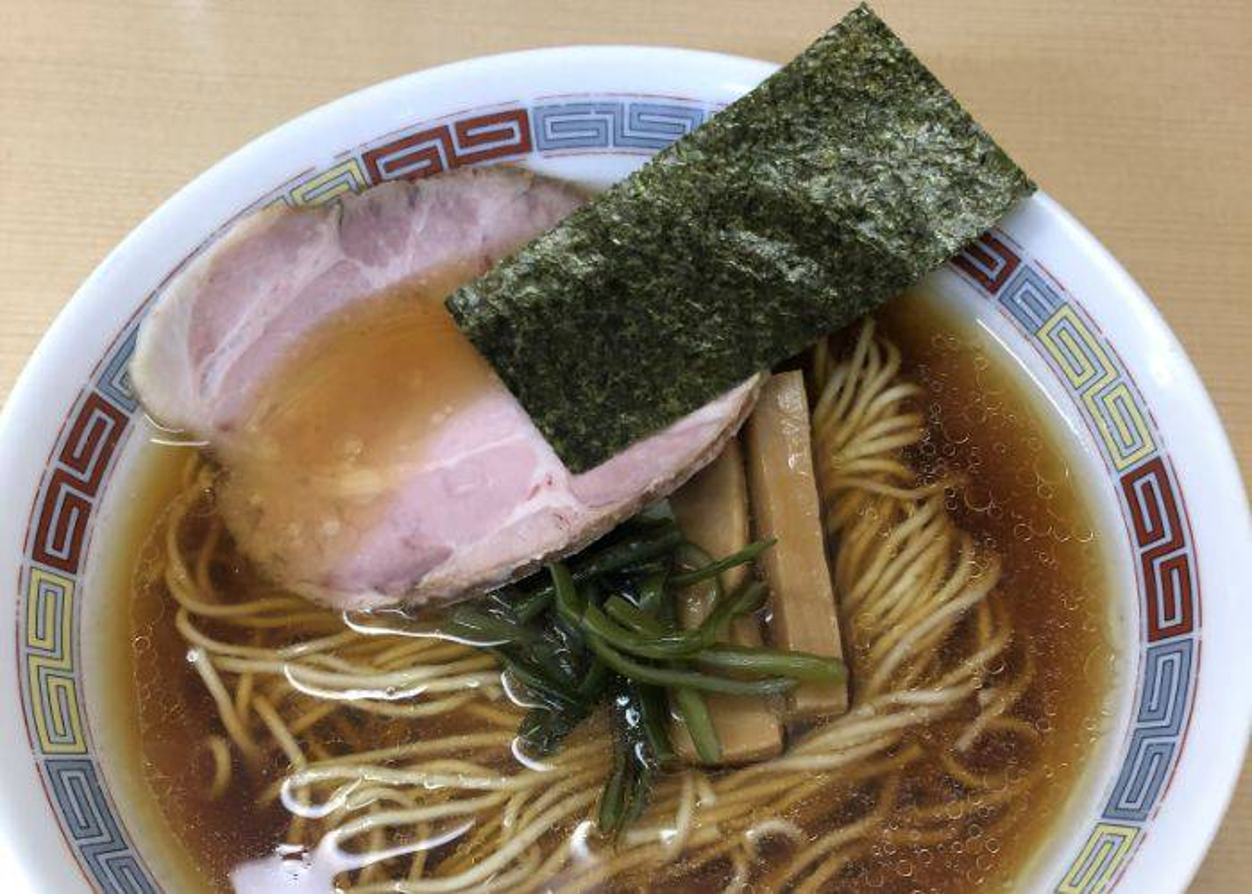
### Let me know whether the chashu pork slice exceeds 3 cm in width. Return a boolean.
true

### Along the viewing direction, how far away is the bamboo shoot strip at pixel (795,539)?
27.0 cm

### Looking at this photo, what's the depth of the chashu pork slice?
27.6 cm

### Give me a length estimate for the bamboo shoot strip at pixel (795,539).
5.9 cm

### How much jaw opening does the bamboo shoot strip at pixel (795,539) require?
1.0 cm

